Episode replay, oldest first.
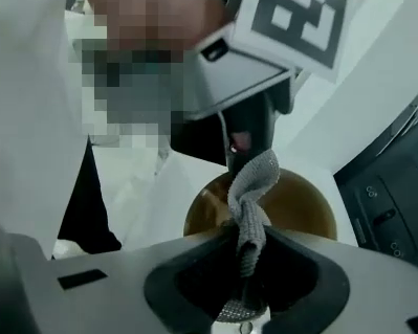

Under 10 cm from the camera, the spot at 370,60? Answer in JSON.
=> {"estimate": false}
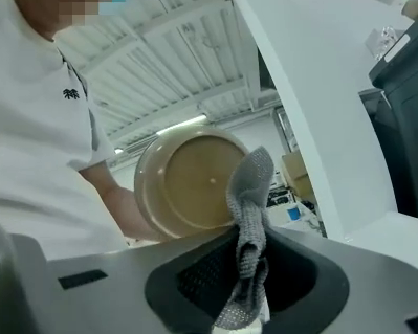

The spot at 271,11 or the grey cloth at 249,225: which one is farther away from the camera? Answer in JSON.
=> {"estimate": "spot at 271,11"}
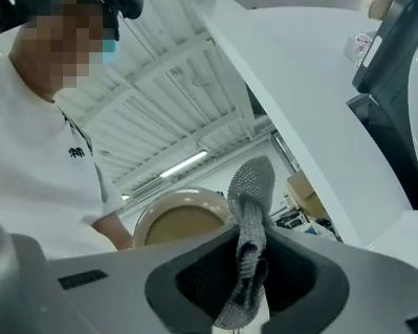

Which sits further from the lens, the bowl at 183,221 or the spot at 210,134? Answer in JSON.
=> {"estimate": "spot at 210,134"}
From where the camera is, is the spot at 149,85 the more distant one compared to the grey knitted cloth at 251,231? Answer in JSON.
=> {"estimate": true}
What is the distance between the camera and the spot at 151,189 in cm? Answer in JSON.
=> {"estimate_cm": 399.3}
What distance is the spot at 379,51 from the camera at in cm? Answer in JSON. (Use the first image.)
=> {"estimate_cm": 17.1}
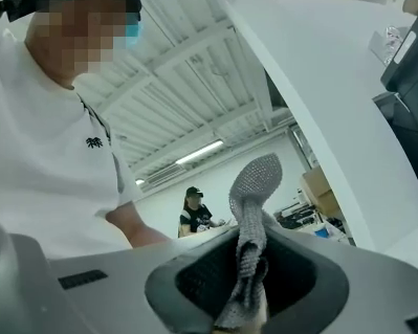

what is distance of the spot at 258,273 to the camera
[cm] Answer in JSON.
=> {"estimate_cm": 8.7}
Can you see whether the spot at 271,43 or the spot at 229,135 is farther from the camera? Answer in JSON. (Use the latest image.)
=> {"estimate": "spot at 229,135"}
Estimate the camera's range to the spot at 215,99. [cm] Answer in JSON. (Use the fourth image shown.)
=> {"estimate_cm": 252.9}
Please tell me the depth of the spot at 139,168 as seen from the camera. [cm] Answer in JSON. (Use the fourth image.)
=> {"estimate_cm": 384.6}
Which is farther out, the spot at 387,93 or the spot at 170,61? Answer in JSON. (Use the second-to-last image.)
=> {"estimate": "spot at 170,61"}
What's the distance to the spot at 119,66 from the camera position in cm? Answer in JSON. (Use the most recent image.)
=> {"estimate_cm": 156.0}
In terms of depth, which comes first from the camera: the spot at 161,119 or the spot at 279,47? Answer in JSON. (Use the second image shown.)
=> {"estimate": "spot at 279,47"}
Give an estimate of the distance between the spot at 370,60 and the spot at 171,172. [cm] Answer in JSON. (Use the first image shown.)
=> {"estimate_cm": 51.4}
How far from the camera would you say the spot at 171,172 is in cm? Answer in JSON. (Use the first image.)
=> {"estimate_cm": 29.6}
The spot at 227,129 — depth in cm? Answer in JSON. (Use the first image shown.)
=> {"estimate_cm": 11.2}
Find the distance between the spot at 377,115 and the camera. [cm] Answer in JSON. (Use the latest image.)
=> {"estimate_cm": 31.2}
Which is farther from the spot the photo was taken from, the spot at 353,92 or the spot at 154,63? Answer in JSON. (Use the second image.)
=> {"estimate": "spot at 154,63"}
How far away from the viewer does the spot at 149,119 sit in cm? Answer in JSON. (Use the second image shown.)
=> {"estimate_cm": 328.5}
